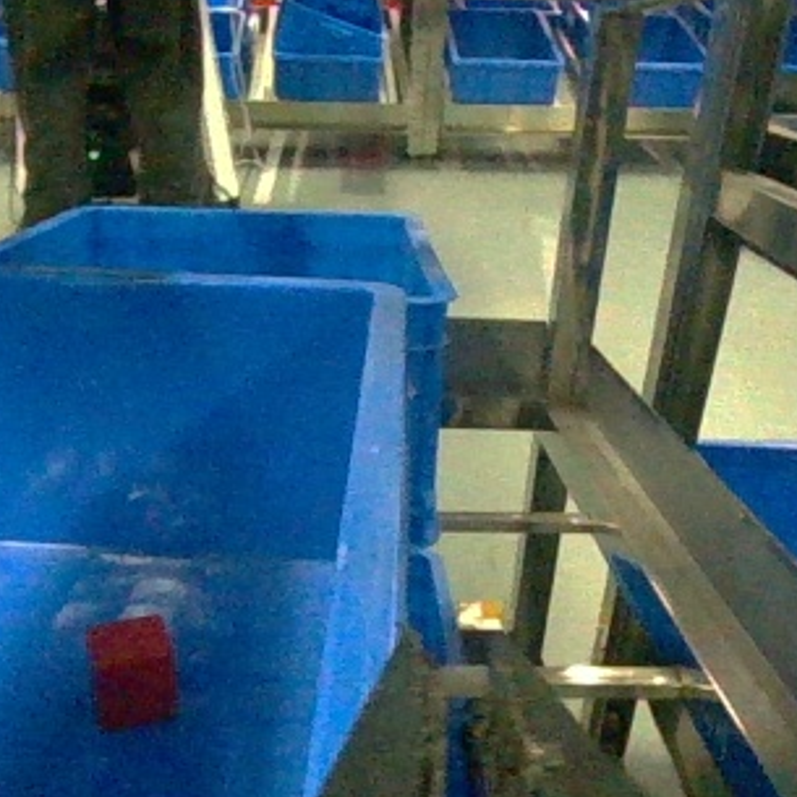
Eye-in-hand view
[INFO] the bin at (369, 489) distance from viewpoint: 31.0 centimeters
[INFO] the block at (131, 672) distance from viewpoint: 47.1 centimeters
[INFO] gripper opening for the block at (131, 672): 3.7 centimeters
